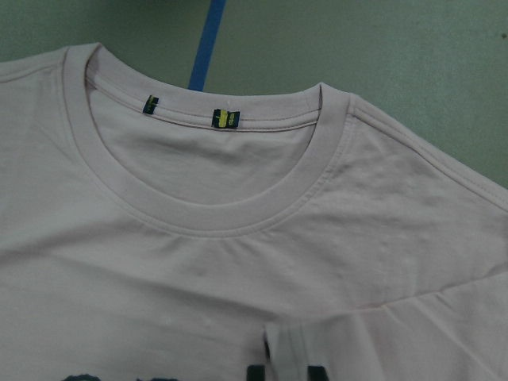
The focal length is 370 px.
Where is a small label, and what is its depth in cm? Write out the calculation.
Pixel: (225, 119)
Edges: (213, 117), (238, 121)
Apparent size = sqrt((238 - 213)^2 + (121 - 117)^2) = 25 px
Physical size: about 1.7 cm
Distance from the camera = focal length * physical size / apparent size = 370 * 1.7 / 25 = 25.2 cm
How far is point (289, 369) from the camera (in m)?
0.203
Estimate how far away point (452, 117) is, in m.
0.227
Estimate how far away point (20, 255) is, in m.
0.233
